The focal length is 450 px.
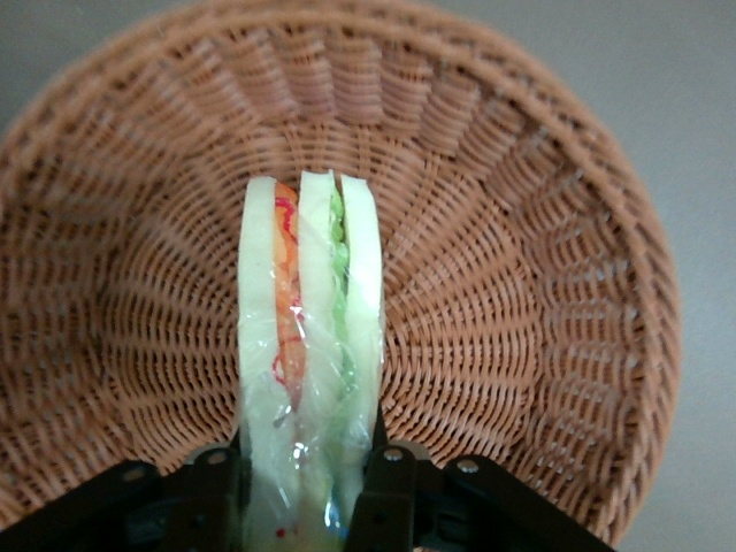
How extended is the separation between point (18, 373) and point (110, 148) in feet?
0.348

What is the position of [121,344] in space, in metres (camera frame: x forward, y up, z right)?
(0.219, -0.031, -0.124)

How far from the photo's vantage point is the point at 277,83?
182 millimetres

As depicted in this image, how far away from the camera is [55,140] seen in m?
0.165

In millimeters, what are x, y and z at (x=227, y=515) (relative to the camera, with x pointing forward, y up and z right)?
(92, -49, -30)

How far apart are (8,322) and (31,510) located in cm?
8.3

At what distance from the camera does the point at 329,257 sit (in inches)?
5.69

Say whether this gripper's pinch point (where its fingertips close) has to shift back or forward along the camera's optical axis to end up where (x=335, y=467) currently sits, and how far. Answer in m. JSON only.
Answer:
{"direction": "back", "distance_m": 0.034}

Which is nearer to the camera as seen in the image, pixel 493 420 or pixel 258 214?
pixel 258 214

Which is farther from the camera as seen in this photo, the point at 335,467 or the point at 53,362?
the point at 53,362

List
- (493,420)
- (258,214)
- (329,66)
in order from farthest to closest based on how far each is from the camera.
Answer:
(493,420), (329,66), (258,214)

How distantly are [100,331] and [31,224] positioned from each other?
0.063 m

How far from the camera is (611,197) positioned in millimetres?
166

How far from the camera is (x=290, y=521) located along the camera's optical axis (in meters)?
0.124

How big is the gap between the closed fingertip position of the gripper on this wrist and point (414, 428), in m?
0.077

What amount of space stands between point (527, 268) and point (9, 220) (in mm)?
217

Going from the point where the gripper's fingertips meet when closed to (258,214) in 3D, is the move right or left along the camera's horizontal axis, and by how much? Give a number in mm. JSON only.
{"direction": "left", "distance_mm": 25}

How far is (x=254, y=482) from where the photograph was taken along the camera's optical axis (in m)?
0.124

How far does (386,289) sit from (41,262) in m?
0.150

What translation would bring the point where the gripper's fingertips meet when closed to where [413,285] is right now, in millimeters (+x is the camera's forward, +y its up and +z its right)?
(53, 51, 33)

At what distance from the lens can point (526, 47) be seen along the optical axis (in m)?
0.210

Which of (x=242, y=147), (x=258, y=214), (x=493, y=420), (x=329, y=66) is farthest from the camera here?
(x=493, y=420)

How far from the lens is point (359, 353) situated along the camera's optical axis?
0.138 metres

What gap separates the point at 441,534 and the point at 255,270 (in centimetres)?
8.9

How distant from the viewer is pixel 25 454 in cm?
19.5

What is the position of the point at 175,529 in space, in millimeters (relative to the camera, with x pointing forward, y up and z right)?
(85, -47, -37)

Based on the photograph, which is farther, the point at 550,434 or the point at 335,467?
the point at 550,434
